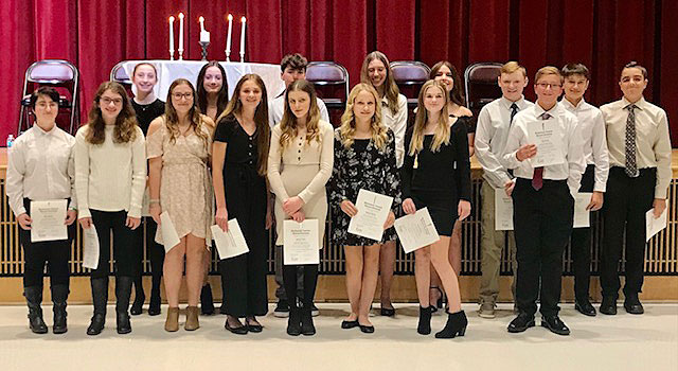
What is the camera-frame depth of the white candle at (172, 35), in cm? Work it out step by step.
Edge pixels: (171, 15), (171, 60)
True size across the line of sight ~ 37.4 cm
Size in the image = 60 - 15 = 45 px
Focal length ~ 890 px
Depth = focal length * true size / size in the image = 890 * 37.4 / 45 = 739.7 cm
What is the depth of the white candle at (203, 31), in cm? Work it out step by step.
Edge pixels: (202, 16), (204, 42)
True size across the line of sight ~ 21.9 cm
Size in the image = sqrt((204 - 202)**2 + (42 - 16)**2) = 26 px
Depth = focal length * true size / size in the image = 890 * 21.9 / 26 = 749.7 cm
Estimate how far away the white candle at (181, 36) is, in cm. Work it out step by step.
Edge pixels: (181, 12), (180, 60)
True size across the line of sight ~ 40.0 cm
Size in the image = sqrt((181 - 180)**2 + (60 - 12)**2) = 48 px
Depth = focal length * true size / size in the image = 890 * 40.0 / 48 = 741.7 cm
